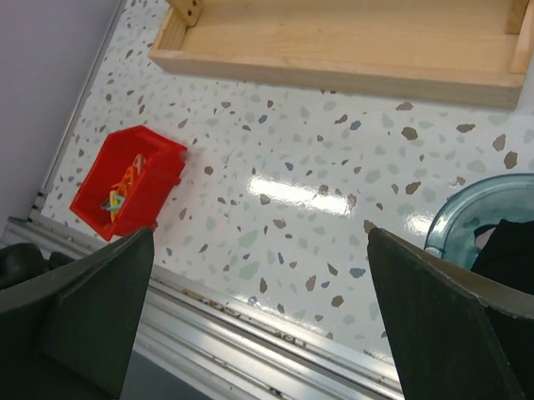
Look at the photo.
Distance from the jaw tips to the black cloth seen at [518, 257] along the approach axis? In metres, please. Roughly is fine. About 0.07 m
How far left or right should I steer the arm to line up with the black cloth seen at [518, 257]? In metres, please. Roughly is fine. 0.22 m right
